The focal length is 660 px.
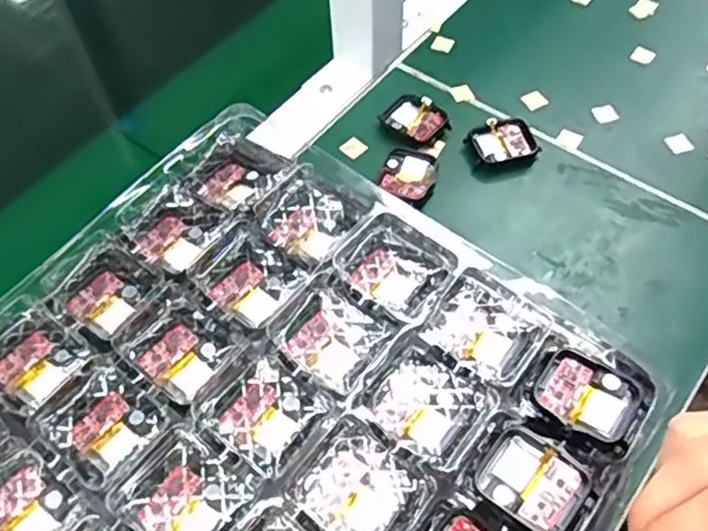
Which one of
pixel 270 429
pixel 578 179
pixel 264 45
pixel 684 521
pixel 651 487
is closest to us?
pixel 684 521

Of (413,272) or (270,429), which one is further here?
(413,272)

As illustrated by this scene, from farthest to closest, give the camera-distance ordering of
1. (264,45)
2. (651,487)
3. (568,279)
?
(264,45) → (568,279) → (651,487)

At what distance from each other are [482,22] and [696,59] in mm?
167

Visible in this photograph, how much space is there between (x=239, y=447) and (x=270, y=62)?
72.4 centimetres

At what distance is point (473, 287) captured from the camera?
33.3 centimetres

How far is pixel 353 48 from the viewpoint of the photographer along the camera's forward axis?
496 millimetres

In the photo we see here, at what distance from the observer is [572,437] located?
0.934 ft

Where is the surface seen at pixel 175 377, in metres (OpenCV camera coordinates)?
(-0.089, 0.056, 0.325)

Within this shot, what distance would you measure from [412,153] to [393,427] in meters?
0.228

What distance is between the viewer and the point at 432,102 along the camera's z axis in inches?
19.10

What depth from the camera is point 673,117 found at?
48.6 centimetres

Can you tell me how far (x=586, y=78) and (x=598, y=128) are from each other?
5.2 cm

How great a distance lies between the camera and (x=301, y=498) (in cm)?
27.8

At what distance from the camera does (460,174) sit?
1.506ft

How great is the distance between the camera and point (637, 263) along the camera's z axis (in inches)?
16.46

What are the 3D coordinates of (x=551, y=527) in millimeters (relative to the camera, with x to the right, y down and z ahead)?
(81, 108, 265)

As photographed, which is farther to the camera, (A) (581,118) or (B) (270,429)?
(A) (581,118)

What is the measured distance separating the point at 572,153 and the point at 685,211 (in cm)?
8.4

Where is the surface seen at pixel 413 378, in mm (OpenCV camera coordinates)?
(28, 54, 308)

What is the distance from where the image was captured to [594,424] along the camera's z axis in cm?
29.0

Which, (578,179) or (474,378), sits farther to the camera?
(578,179)

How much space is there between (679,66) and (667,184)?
125 mm
